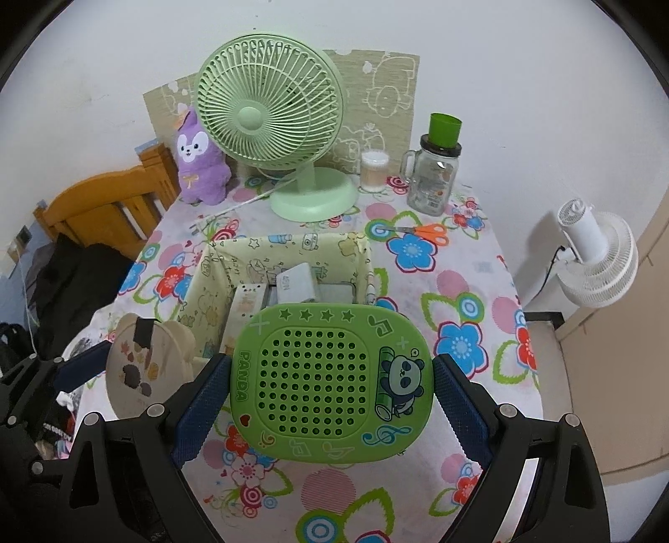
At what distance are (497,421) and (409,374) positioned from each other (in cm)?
4.7

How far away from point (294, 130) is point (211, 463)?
0.412m

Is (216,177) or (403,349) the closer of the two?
(403,349)

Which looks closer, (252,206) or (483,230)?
(483,230)

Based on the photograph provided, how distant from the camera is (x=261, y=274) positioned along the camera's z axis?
1.051 ft

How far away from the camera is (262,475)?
21.9 centimetres

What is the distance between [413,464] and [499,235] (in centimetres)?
67.8

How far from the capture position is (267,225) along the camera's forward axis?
0.447 metres

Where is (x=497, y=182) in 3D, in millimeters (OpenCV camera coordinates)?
(409, -257, 505)

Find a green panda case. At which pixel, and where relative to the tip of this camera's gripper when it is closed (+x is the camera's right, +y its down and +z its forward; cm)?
(333, 382), offset (-0.1, 0.5, -2.6)

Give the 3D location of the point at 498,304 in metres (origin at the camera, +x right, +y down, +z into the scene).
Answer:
(0.250, 0.029, 0.331)

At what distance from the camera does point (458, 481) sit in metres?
0.200

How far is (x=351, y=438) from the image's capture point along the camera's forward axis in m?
0.094

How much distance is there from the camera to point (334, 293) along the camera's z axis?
309 millimetres

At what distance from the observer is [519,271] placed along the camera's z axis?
74.8 cm

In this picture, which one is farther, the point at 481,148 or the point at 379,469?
the point at 481,148

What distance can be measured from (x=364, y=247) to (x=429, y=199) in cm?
22.6

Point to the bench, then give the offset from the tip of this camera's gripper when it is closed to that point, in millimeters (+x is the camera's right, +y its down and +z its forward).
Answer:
(473, 267), offset (226, -65, 244)

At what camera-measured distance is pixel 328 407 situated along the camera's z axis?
0.326ft
